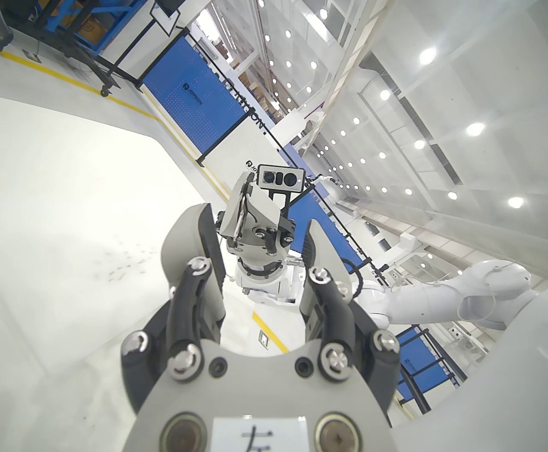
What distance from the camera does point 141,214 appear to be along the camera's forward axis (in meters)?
0.396

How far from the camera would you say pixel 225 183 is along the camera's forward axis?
3236 millimetres

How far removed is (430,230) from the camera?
579.8cm

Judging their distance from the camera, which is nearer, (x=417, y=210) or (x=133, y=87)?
(x=133, y=87)

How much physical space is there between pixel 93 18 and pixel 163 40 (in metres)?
0.912

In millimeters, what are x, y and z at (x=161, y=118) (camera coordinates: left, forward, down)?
(1631, 3098, -1675)

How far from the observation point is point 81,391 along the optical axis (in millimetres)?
179

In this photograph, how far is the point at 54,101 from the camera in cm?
138.9

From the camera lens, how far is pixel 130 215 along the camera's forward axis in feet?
1.199

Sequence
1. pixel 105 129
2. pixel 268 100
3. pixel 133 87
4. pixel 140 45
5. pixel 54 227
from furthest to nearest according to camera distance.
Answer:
pixel 268 100 > pixel 133 87 > pixel 140 45 > pixel 105 129 > pixel 54 227

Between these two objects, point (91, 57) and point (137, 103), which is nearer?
point (91, 57)

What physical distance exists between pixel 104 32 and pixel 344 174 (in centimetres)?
725.4

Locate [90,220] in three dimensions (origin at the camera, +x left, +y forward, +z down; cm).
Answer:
(26.2, 29.2, -1.0)

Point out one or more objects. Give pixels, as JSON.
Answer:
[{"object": "key", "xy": [243, 206]}]

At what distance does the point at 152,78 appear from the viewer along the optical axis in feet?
9.416

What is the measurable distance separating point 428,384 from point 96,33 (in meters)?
7.664

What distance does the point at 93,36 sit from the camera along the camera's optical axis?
80.68 inches

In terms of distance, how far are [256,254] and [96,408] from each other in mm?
221
